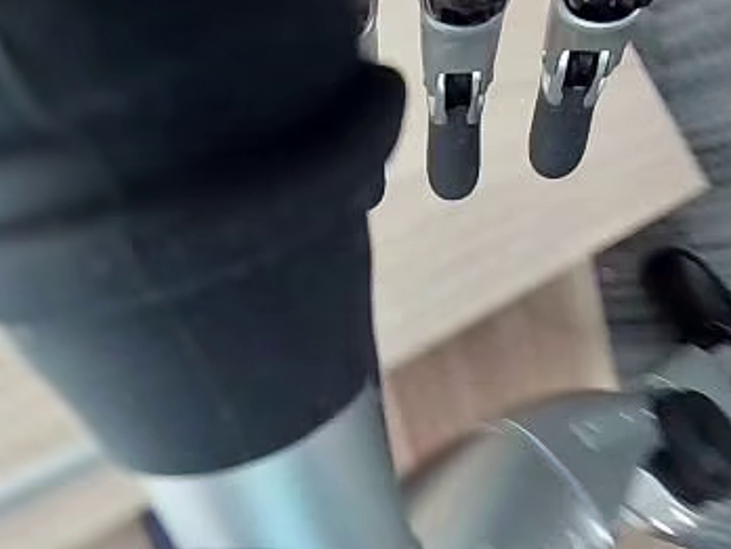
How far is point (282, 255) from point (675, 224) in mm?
772

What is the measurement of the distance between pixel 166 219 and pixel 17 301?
0.061ft

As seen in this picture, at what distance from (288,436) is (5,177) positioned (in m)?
0.071

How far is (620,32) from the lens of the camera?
0.472ft

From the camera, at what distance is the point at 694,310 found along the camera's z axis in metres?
0.744

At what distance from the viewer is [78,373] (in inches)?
3.06

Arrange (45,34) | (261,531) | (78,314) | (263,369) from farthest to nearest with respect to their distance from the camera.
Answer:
(261,531) → (263,369) → (78,314) → (45,34)

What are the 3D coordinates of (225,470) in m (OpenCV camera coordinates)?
(-0.026, 0.036, 0.114)

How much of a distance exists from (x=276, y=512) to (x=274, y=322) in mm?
69

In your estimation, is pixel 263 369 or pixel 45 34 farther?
pixel 263 369

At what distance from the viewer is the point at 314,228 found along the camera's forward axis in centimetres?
6.5

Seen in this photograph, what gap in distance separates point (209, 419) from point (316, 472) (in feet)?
0.103

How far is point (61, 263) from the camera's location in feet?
0.203

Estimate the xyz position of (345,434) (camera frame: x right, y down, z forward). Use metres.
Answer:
(-0.004, 0.032, 0.123)

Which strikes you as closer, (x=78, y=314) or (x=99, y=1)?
(x=99, y=1)

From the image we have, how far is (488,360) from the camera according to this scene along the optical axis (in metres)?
0.872

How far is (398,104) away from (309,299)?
0.91 inches

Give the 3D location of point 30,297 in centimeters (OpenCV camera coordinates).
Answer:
(-3.3, 0.2, 6.4)

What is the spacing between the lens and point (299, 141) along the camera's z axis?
0.062 meters

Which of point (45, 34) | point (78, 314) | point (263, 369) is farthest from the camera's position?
point (263, 369)

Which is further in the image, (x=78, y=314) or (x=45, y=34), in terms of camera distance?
(x=78, y=314)

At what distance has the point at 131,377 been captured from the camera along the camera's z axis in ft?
0.266

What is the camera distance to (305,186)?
0.207 feet
